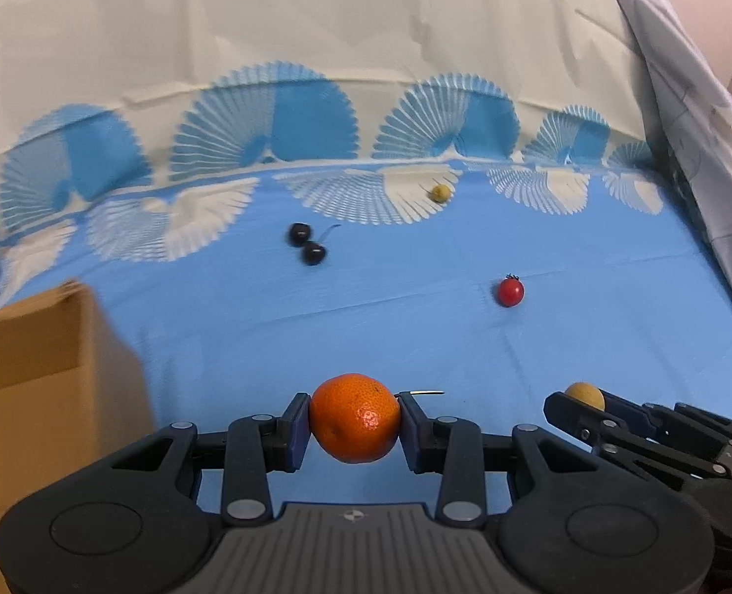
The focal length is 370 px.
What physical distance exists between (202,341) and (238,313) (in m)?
0.048

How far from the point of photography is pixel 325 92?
1.472ft

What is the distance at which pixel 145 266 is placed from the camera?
38.5 cm

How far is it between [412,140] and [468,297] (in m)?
0.281

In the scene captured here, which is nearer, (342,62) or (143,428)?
(143,428)

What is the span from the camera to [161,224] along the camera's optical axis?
42.2cm

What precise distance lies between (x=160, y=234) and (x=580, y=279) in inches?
22.28

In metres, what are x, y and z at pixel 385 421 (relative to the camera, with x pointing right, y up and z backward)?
(0.007, -0.044, -0.126)

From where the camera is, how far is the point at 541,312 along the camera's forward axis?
41.2cm

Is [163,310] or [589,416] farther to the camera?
[163,310]

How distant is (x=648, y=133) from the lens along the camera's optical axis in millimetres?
639

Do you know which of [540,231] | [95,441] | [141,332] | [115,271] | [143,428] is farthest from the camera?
[540,231]

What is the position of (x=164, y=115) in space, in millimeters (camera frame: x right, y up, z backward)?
(-258, 241, -384)

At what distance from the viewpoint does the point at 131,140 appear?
1.261 ft

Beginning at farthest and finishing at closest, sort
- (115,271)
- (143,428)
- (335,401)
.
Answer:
(115,271)
(143,428)
(335,401)

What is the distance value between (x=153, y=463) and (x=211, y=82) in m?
0.466

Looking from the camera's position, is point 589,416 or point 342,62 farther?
point 342,62

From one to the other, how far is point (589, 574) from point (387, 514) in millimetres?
36

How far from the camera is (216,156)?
1.483 feet

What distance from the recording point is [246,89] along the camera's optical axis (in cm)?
40.7

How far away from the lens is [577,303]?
1.401 feet

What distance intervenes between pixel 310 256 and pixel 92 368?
0.863ft

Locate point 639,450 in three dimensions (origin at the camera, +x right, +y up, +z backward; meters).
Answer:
(0.114, -0.061, -0.111)
